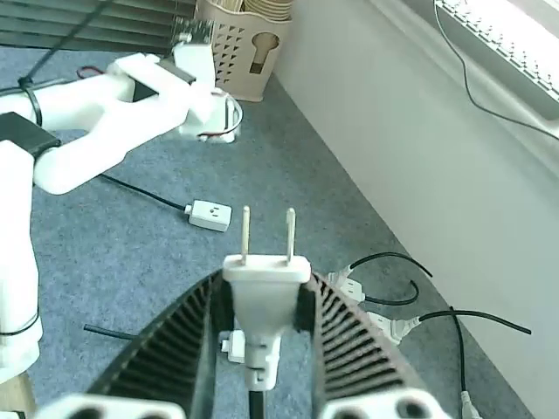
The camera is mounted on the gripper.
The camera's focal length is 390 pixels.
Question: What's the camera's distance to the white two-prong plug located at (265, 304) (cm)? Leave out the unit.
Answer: 11.9

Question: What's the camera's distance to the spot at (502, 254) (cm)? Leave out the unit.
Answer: 49.8

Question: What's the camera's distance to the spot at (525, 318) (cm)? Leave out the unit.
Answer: 48.9

